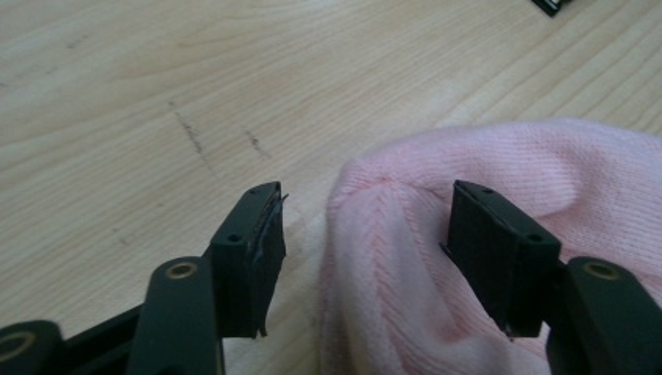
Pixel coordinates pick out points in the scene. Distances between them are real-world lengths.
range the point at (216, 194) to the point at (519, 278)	11.1 cm
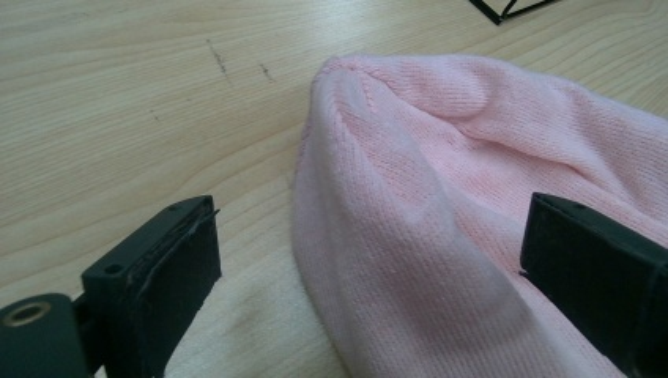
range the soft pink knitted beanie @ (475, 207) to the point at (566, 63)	14.4 cm
